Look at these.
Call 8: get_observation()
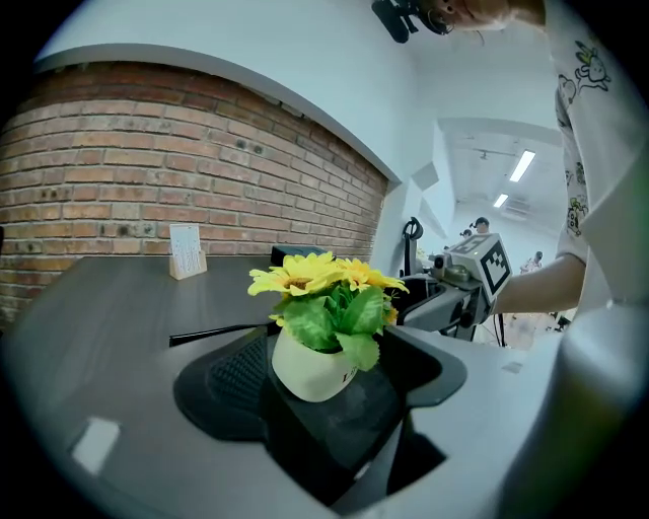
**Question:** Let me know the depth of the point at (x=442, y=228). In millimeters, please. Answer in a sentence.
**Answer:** From the viewpoint of this photo, the point at (x=442, y=228) is 3166 mm away.

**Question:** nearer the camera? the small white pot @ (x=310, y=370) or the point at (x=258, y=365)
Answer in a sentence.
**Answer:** Measured from the camera, the closer of the small white pot @ (x=310, y=370) and the point at (x=258, y=365) is the point at (x=258, y=365).

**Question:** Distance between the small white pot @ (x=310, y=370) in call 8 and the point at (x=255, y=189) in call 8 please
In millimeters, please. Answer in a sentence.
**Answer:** The small white pot @ (x=310, y=370) in call 8 and the point at (x=255, y=189) in call 8 are 625 mm apart.

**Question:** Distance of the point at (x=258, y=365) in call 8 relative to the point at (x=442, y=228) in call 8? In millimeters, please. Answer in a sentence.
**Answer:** Measured point to point, the point at (x=442, y=228) in call 8 and the point at (x=258, y=365) in call 8 are 4271 mm apart.

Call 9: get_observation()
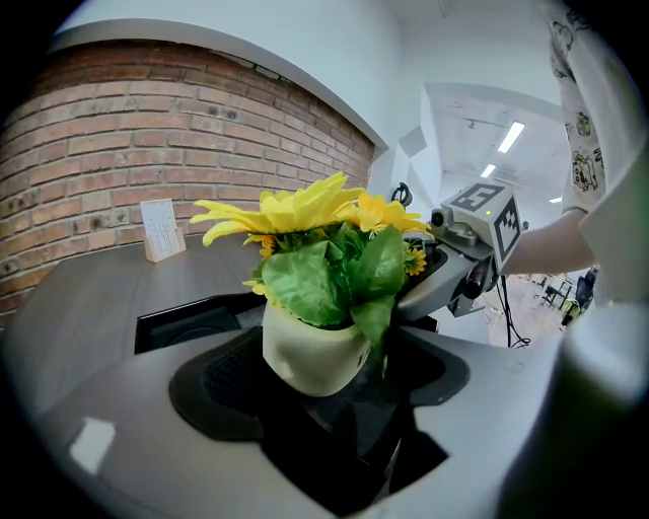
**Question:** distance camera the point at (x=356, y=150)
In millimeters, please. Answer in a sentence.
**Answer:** Relative to the camera, the point at (x=356, y=150) sits at a depth of 926 mm.

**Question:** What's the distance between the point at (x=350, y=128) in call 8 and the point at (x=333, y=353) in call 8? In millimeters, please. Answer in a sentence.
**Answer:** As the crow flies, the point at (x=350, y=128) in call 8 to the point at (x=333, y=353) in call 8 is 852 mm.

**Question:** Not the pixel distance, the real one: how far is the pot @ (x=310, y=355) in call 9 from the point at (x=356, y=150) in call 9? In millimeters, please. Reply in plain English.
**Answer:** Straight-line distance, the pot @ (x=310, y=355) in call 9 to the point at (x=356, y=150) in call 9: 1181 mm.

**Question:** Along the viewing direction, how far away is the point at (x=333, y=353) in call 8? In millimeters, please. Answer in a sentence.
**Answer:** Along the camera's viewing axis, the point at (x=333, y=353) in call 8 is 136 mm out.

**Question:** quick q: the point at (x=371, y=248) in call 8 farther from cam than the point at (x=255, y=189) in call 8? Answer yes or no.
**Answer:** yes

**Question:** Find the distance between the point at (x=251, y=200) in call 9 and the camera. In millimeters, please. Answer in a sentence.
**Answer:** Measured from the camera, the point at (x=251, y=200) in call 9 is 566 mm away.

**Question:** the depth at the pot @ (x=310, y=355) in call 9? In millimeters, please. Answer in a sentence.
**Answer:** The camera sees the pot @ (x=310, y=355) in call 9 at a depth of 72 mm.

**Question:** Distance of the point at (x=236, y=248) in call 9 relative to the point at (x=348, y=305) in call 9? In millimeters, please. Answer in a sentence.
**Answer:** The vector from the point at (x=348, y=305) in call 9 to the point at (x=236, y=248) in call 9 has a length of 420 mm.

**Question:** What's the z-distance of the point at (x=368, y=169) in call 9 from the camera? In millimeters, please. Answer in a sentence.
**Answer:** The point at (x=368, y=169) in call 9 lies at roughly 1119 mm from the camera.

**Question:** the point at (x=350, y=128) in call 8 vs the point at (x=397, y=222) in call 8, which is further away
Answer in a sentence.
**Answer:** Of the point at (x=350, y=128) in call 8 and the point at (x=397, y=222) in call 8, the camera is farther from the point at (x=397, y=222) in call 8.

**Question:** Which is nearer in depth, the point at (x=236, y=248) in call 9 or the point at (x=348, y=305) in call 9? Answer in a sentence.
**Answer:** Between the point at (x=348, y=305) in call 9 and the point at (x=236, y=248) in call 9, the nearer to the camera turns out to be the point at (x=348, y=305) in call 9.

